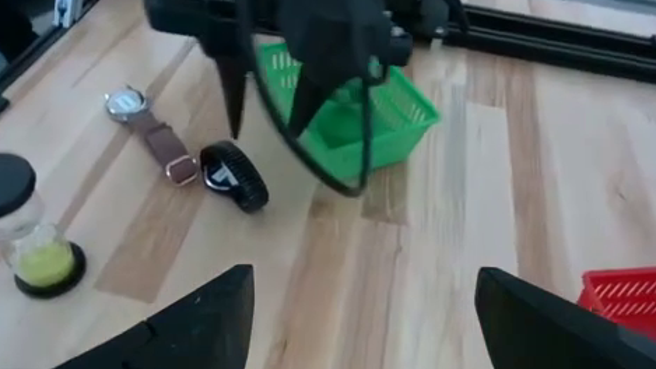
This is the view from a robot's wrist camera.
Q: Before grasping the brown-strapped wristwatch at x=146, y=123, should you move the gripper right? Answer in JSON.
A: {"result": false}
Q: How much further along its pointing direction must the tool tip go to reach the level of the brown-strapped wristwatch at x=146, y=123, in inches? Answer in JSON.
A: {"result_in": 12.5}
